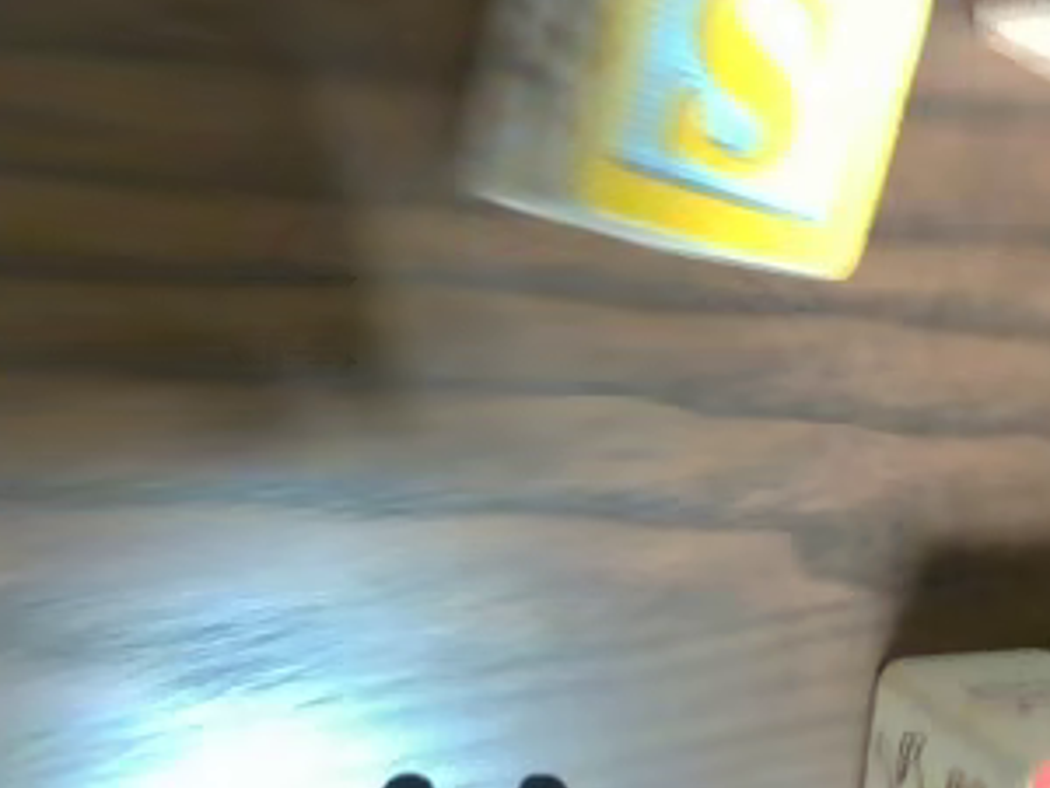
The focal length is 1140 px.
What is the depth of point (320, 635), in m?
0.134
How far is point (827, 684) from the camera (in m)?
0.155
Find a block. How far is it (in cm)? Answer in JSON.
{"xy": [708, 29], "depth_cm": 9.9}
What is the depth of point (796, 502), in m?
0.147
